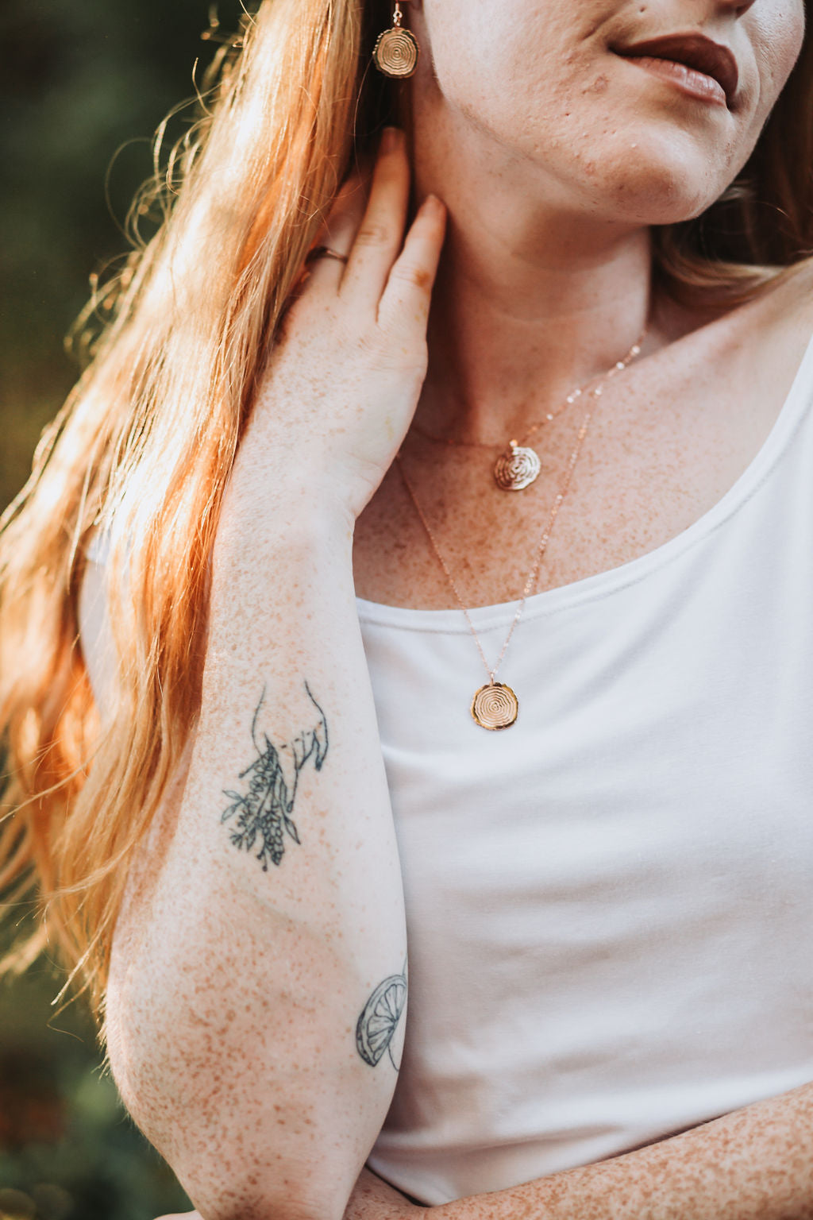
**Need depth of the long chain necklace at pixel (501, 694) from the camera.**
28.8 inches

**Need depth of the surface at (650, 614) from the camera.**
28.0 inches

**Need depth of the surface at (434, 166) from the camera.**
32.0 inches

**Need depth of the surface at (460, 15) from the camera.**
29.2 inches

**Need depth of the surface at (399, 747) from the camera.**
29.1 inches

**what's the real distance the long chain necklace at pixel (501, 694) to the surface at (399, 747)**
2.0 inches

**Please compute the straight-line distance between the surface at (650, 614) and the surface at (460, 15).**
11.2 inches

